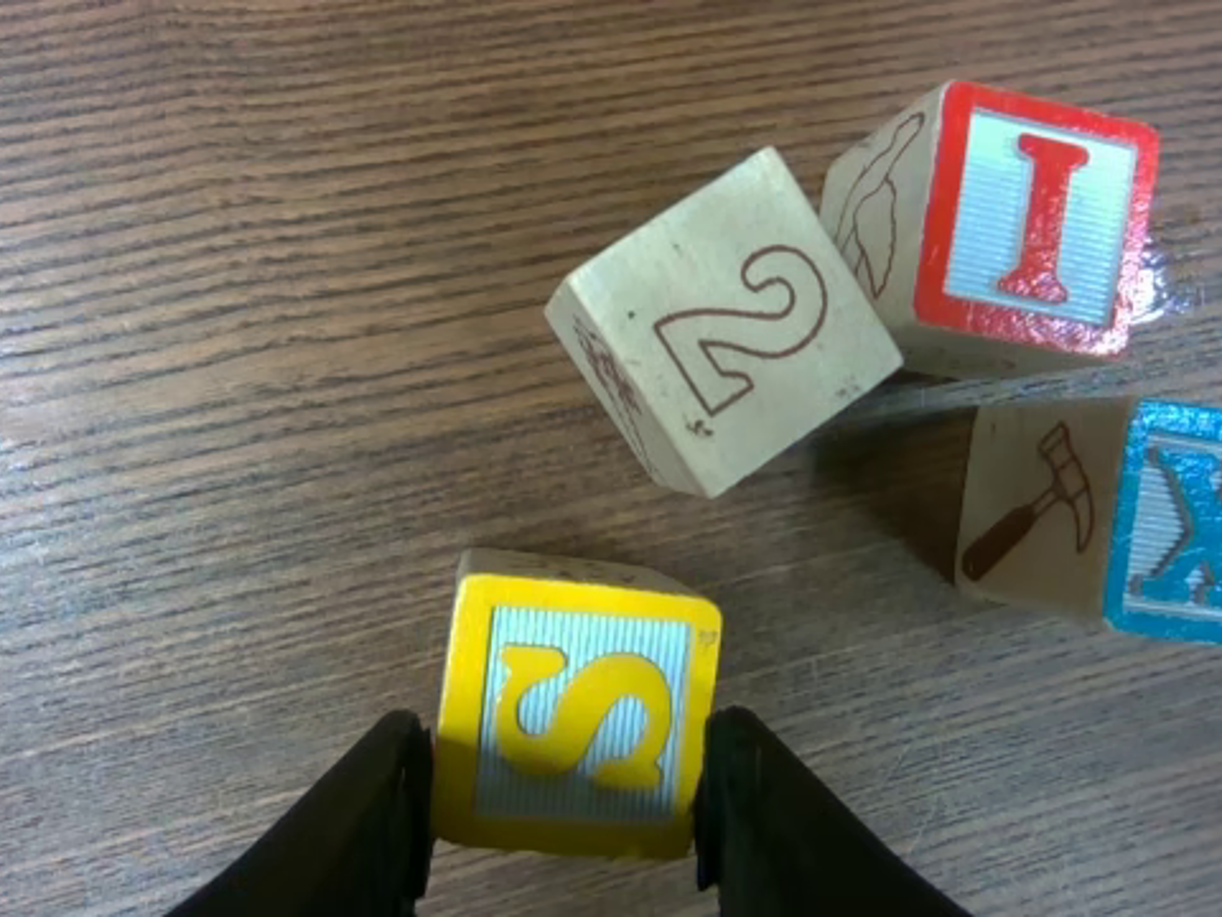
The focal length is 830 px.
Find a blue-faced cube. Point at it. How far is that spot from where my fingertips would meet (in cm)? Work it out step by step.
Where the fingertips would meet: pixel (569, 753), depth ≈ 9.5 cm
Blue-faced cube: pixel (1141, 500), depth ≈ 10.2 cm
Ahead = object depth - fingertip depth = 10.2 - 9.5 = 0.7 cm
Right of the fingertips ≈ 7.1 cm
Down from the fingertips ≈ -2.9 cm
Straight-line distance = √(ahead² + right² + down²) = √(0.7² + 7.1² + (-2.9)²) = 7.7 cm
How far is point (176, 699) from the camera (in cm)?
11.4
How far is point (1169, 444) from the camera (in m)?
0.102
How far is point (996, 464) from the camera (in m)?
0.124
